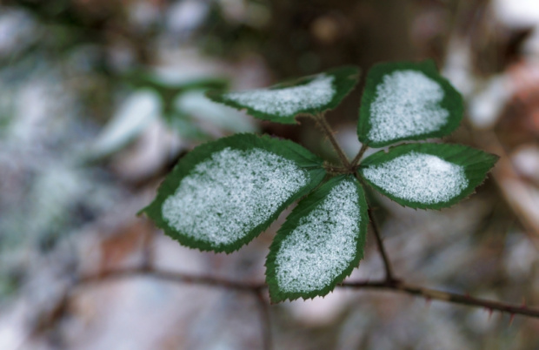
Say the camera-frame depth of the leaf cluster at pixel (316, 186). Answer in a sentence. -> The leaf cluster at pixel (316, 186) is at a depth of 164 mm.
